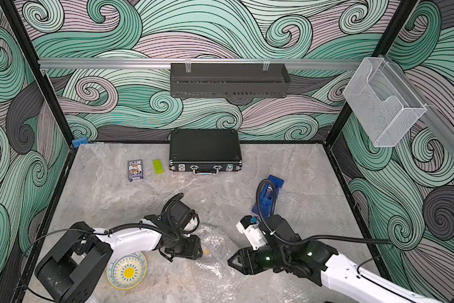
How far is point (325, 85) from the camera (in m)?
1.065
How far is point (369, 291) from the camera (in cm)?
48.4
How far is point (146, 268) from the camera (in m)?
0.820
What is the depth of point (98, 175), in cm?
111.9
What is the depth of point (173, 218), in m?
0.726
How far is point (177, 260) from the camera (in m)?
0.890
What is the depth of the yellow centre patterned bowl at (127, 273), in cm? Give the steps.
Endpoints: (108, 282), (146, 264)
Real size ≈ 12.1 cm
Size in the image = √((146 − 108)² + (282 − 264)²) = 42 px
Focal length ≈ 270 px
Depth = focal length × real size / size in the image = 270 × 12.1 / 42 = 77.8 cm
